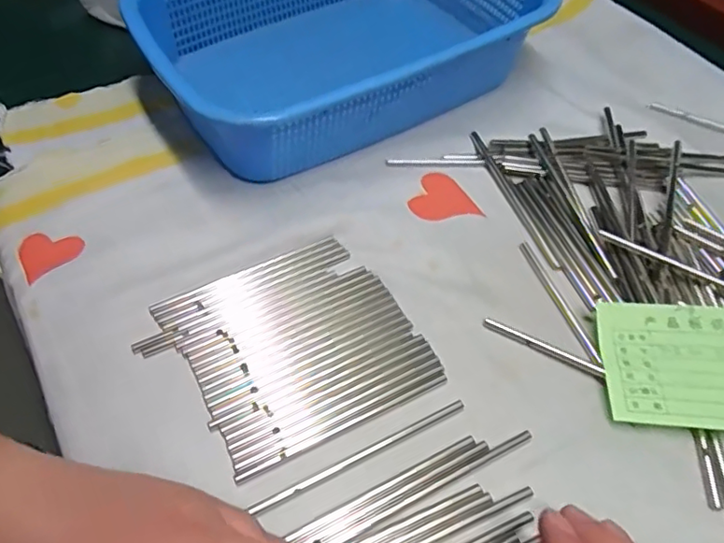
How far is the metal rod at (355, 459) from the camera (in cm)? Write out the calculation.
Opposite edges: (250, 515), (462, 404)
Physical size ~ 11.9 cm
Size in pixels = sqrt((462 - 250)**2 + (515 - 404)**2) = 239 px
Focal length ~ 560 px
Depth = focal length * physical size / size in pixels = 560 * 11.9 / 239 = 27.9 cm
